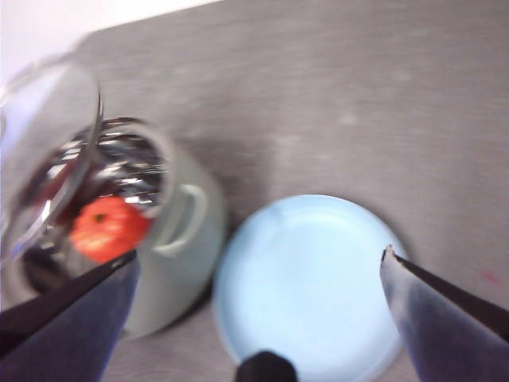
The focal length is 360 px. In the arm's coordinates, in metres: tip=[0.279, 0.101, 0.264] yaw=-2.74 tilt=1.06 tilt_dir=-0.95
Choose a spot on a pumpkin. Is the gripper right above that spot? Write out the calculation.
Pumpkin: pixel (110, 227)
Going straight down, the gripper lands at: (357, 379)
Error right in the image: about -0.231 m
Error up in the image: about 0.144 m
Image right, in the arm's axes = (cos(yaw), sin(yaw)) = (cos(-2.74), sin(-2.74)) = (-0.920, -0.391)
Image up, in the arm's axes = (-sin(yaw), cos(yaw)) = (0.391, -0.920)
Move = error right * image right + error up * image up = -0.231 * (-0.920, -0.391) + 0.144 * (0.391, -0.920) = (0.269, -0.042) m
Target = tip + move = (0.279, 0.101) + (0.269, -0.042) = (0.548, 0.059) m
Length of the move = sqrt(0.269^2 + (-0.042)^2) = 0.272 m
Lined up (within 0.02 m)? 0.272 >= 0.02, so no
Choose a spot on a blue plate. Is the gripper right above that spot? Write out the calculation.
Blue plate: pixel (299, 292)
Going straight down, the gripper lands at: (357, 379)
Error right in the image: about -0.047 m
Error up in the image: about 0.083 m
Image right, in the arm's axes = (cos(yaw), sin(yaw)) = (cos(-2.74), sin(-2.74)) = (-0.920, -0.391)
Image up, in the arm's axes = (-sin(yaw), cos(yaw)) = (0.391, -0.920)
Move = error right * image right + error up * image up = -0.047 * (-0.920, -0.391) + 0.083 * (0.391, -0.920) = (0.076, -0.058) m
Target = tip + move = (0.279, 0.101) + (0.076, -0.058) = (0.355, 0.043) m
Length of the move = sqrt(0.076^2 + (-0.058)^2) = 0.096 m
Lined up (within 0.02 m)? 0.096 >= 0.02, so no
